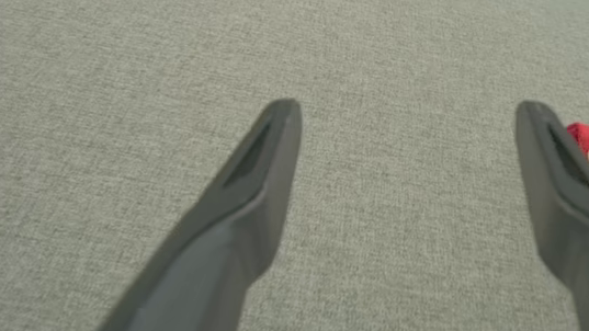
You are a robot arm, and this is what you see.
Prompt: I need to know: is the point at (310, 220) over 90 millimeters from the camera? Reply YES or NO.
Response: YES

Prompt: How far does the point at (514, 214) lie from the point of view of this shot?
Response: ~21.9 centimeters

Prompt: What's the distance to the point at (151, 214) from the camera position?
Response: ~20.2 centimeters

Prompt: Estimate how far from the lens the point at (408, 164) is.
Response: ~23.1 centimeters

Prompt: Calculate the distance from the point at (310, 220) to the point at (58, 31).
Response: ~15.0 centimeters

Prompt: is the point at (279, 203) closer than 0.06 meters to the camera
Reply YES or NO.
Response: NO

